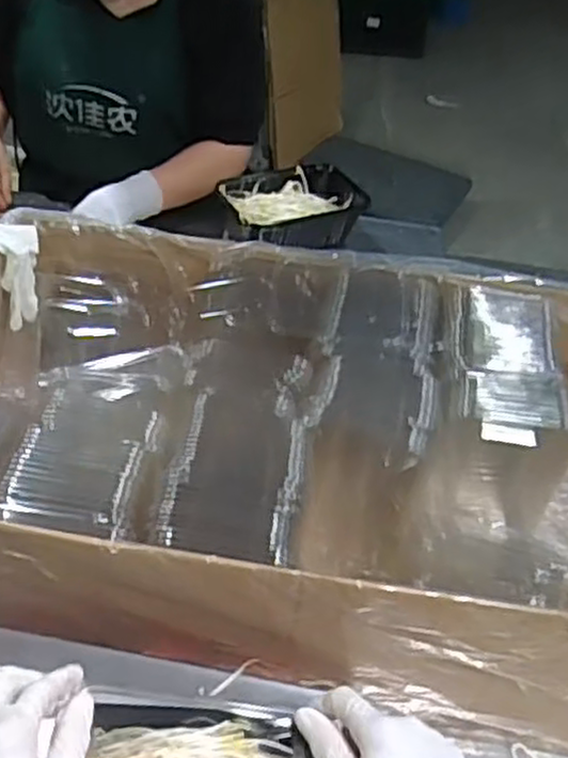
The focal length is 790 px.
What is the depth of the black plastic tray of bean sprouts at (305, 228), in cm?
102.2
